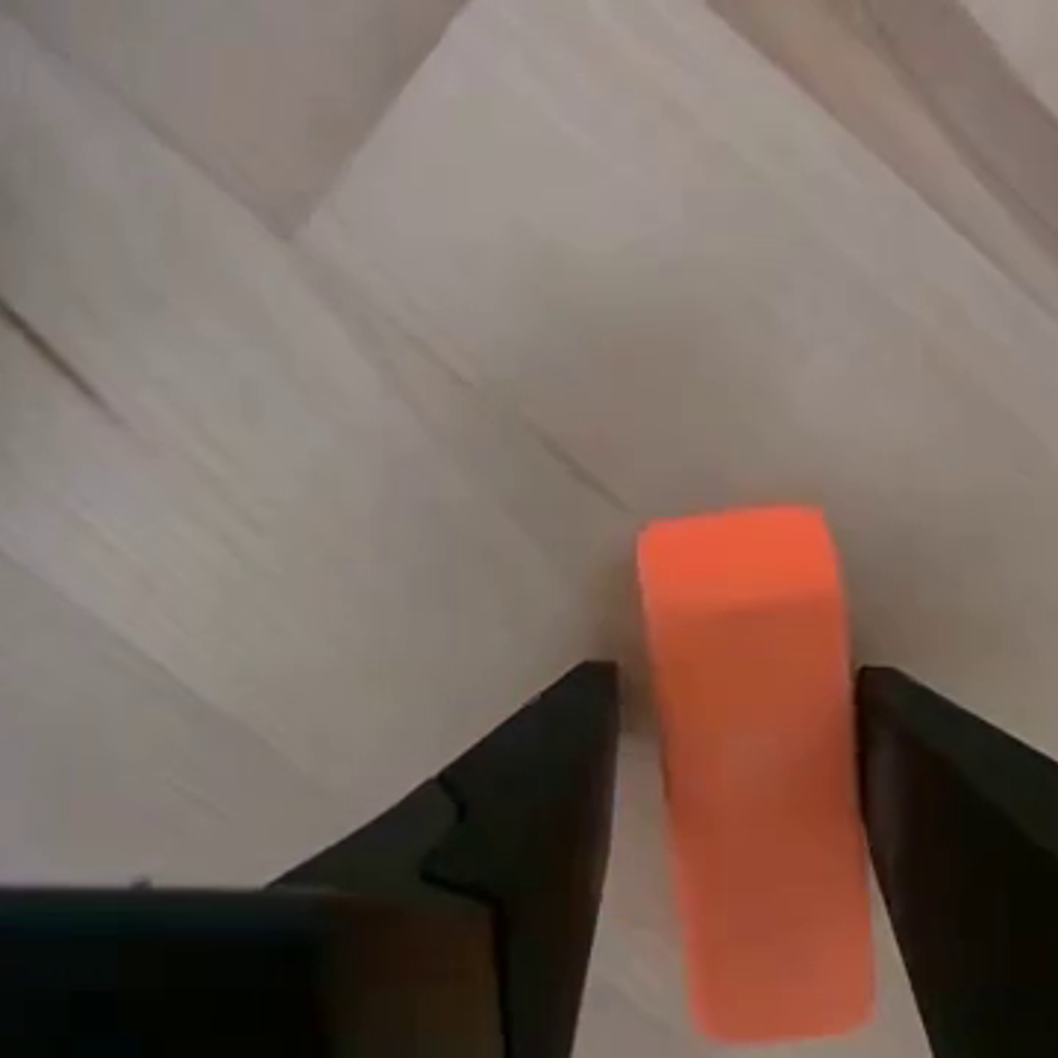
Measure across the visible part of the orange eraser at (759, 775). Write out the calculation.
Real size ~ 1.9 cm
Endpoints: (669, 786), (853, 764)
Size in pixels = sqrt((853 - 669)**2 + (786 - 764)**2) = 185 px
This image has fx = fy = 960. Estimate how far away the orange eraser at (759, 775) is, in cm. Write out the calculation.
Depth = focal length * real size / size in pixels = 960 * 1.9 / 185 = 9.9 cm
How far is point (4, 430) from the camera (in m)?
0.099
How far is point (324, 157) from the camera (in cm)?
9.5
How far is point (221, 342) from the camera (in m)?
0.098
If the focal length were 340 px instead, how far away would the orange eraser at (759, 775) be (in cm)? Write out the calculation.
Depth = focal length * real size / size in pixels = 340 * 1.9 / 185 = 3.5 cm
